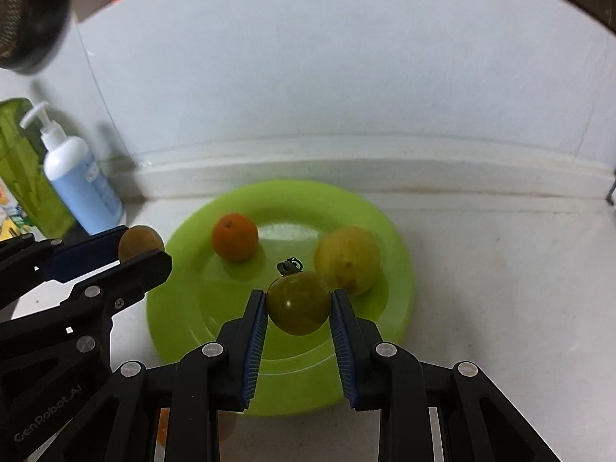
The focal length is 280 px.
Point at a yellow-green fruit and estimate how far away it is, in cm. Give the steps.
Pixel: (346, 260)
Edges: (314, 261), (381, 261)
Span in pixels = 381 - 314 = 67 px
Actual span ≈ 4.7 cm
Depth = focal length × actual span / span in pixels = 280 × 4.7 / 67 = 19.6 cm
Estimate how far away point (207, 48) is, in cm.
20.5
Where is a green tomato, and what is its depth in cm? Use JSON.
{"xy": [298, 307], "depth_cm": 10.8}
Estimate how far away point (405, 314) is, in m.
0.177
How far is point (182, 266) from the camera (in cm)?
23.5
